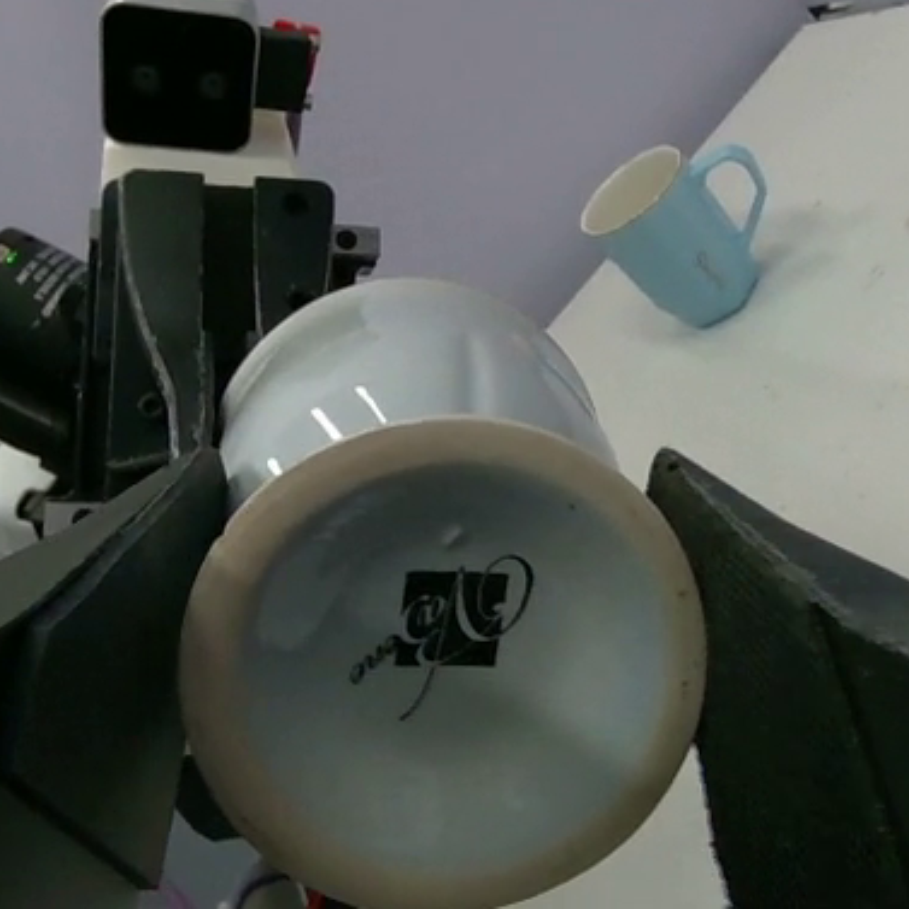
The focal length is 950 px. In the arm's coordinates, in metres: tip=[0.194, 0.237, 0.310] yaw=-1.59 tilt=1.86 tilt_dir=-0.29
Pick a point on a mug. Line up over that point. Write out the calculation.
Mug: at (447, 637)
Where the gripper would land: (432, 459)
Gap right in the picture ≈ 0.003 m
Gap up in the picture ≈ -0.040 m
Picture right, in the arm's axes = (cos(yaw), sin(yaw)) = (cos(-1.59), sin(-1.59)) = (-0.019, -1.000)
Picture up, in the arm's axes = (-sin(yaw), cos(yaw)) = (1.000, -0.019)
Move = gap right × picture right + gap up × picture up = 0.003 × (-0.019, -1.000) + (-0.040) × (1.000, -0.019) = (-0.040, -0.002) m
Target = tip + move = (0.194, 0.237) + (-0.040, -0.002) = (0.154, 0.235) m
Length of the move = √((-0.040)² + (-0.002)²) = 0.040 m
Lined up to begin with (within 0.02 m)? 0.040 ≥ 0.02, so no
